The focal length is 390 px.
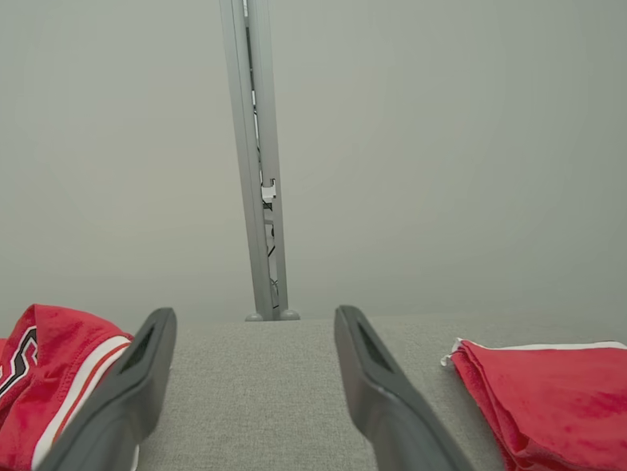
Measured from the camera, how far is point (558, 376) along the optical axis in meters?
0.31

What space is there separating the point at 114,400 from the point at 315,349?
1.164ft

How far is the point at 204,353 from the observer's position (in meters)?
0.41

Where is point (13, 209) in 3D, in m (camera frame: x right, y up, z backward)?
(-0.588, 0.054, -0.696)

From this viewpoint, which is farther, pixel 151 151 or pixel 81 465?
pixel 151 151

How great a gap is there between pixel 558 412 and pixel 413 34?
1.902 feet

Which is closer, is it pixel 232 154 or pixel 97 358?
pixel 97 358

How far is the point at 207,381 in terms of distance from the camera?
0.35 meters

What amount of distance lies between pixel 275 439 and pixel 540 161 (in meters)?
0.65

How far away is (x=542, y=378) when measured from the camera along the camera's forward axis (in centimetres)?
29.7

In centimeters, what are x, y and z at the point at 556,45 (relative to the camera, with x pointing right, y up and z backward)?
(37.0, 29.1, -67.3)

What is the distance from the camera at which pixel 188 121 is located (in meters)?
0.68

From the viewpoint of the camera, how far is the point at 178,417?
0.30 metres

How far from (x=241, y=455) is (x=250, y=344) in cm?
16.3

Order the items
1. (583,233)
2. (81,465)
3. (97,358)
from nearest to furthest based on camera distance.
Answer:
(81,465)
(97,358)
(583,233)

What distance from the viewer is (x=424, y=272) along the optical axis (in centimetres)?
78.0

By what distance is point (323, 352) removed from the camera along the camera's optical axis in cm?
40.5

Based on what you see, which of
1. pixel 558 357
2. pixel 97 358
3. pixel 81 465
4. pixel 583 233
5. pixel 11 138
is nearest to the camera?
pixel 81 465

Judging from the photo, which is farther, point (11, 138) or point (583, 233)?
point (583, 233)

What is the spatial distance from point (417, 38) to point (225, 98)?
1.049 feet

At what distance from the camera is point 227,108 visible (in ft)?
2.21

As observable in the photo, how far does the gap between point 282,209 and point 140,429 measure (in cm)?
67.0

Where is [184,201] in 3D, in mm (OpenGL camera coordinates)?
(-239, 63, -714)
